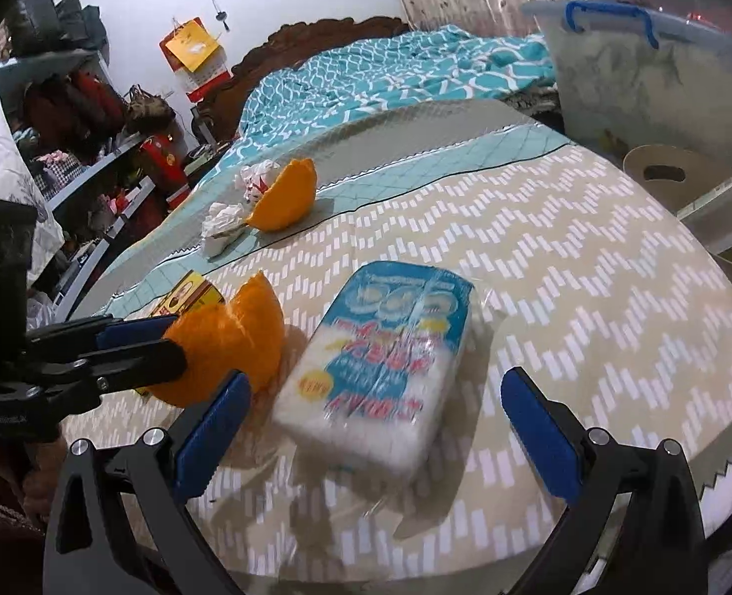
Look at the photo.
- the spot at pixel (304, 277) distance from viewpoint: 24 centimeters
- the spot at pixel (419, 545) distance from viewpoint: 9 centimeters
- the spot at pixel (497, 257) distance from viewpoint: 18 centimeters
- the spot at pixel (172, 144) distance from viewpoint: 180 centimeters
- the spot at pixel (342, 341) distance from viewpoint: 13 centimeters
